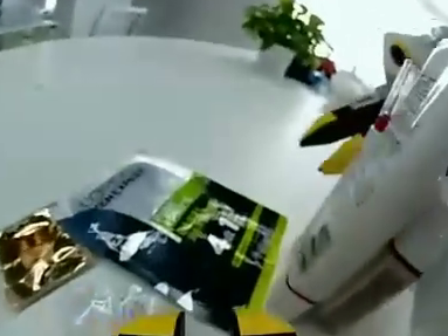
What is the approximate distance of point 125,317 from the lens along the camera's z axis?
0.108 m

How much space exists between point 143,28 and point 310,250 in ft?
11.133

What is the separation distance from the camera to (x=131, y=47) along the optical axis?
70.4cm

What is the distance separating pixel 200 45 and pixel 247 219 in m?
1.137

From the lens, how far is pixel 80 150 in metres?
0.213

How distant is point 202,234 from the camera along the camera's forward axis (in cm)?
17.6

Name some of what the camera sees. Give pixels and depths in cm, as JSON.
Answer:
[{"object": "dark-and-green sachet", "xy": [186, 232], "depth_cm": 17.3}]

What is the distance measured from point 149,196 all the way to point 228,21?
2645 millimetres

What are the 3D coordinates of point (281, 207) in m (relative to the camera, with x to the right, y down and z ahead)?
(0.056, 0.037, 0.234)

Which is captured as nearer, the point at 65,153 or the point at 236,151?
the point at 65,153

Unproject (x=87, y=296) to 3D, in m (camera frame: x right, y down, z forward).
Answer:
(-0.076, 0.070, 0.109)

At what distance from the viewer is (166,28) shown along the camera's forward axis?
2.614 metres

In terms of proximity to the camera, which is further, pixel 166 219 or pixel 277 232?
pixel 277 232

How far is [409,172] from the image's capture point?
0.073 meters

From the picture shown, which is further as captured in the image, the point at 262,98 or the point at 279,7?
the point at 279,7

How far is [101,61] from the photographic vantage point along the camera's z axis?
496mm

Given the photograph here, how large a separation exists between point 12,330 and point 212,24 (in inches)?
112.25

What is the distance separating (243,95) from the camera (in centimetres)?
52.4
